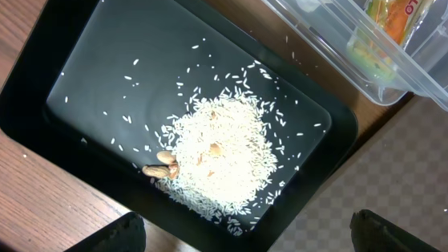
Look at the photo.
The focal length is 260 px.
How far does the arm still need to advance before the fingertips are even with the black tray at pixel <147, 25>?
Around 0.189 m to go.

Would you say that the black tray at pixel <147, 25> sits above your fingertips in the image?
Yes.

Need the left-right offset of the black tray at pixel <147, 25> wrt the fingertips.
About 0.092 m to the left, I think.

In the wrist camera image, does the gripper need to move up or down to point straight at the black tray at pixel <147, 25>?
That's a move up.

